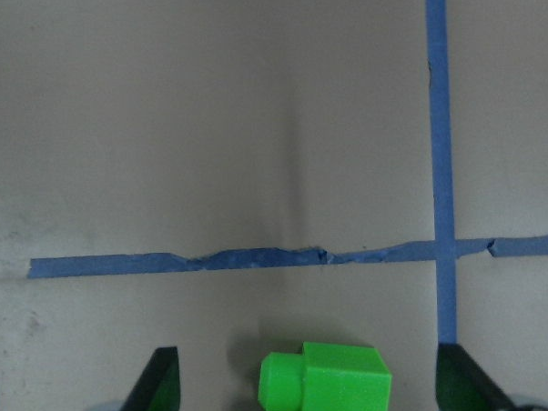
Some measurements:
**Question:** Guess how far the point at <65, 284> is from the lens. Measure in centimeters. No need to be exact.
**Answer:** 22 centimetres

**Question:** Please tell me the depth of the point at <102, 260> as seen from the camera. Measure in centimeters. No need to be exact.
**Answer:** 22 centimetres

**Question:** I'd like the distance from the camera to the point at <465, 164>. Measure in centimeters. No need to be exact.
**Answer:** 21 centimetres

